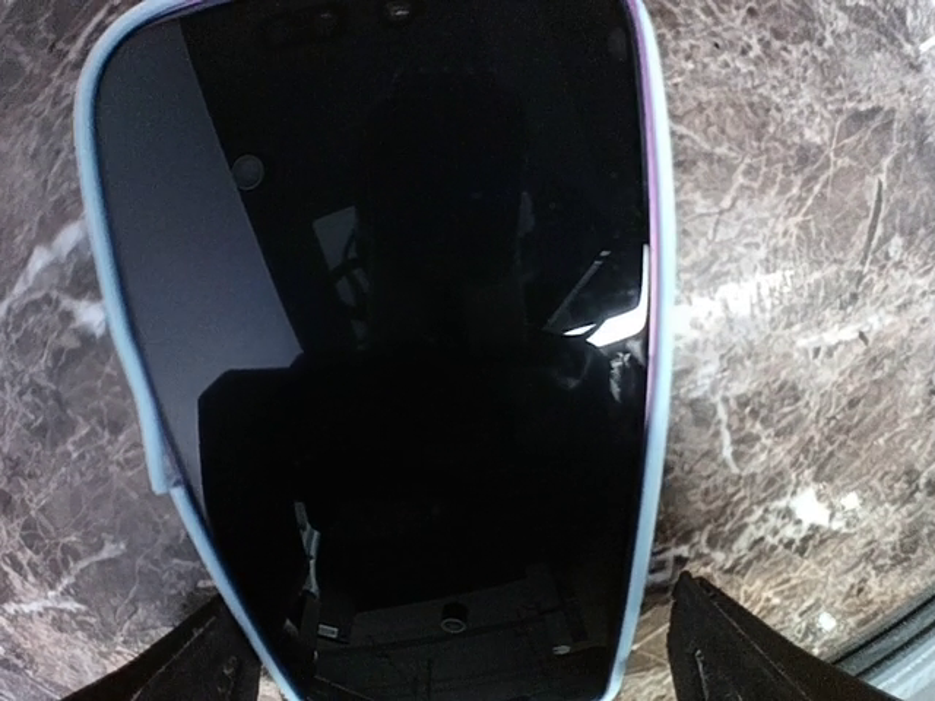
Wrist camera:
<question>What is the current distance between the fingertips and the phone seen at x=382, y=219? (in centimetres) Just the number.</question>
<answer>7.8</answer>
